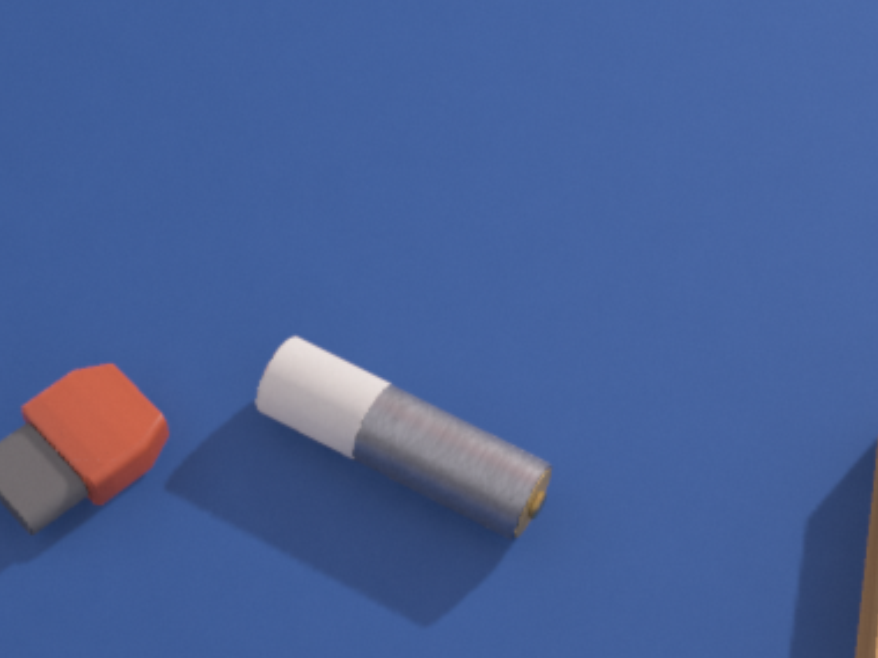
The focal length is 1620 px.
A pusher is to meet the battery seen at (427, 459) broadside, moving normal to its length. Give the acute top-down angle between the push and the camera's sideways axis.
64°.
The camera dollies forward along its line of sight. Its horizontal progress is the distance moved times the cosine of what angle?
57°.
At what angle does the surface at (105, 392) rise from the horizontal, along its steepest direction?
9°.
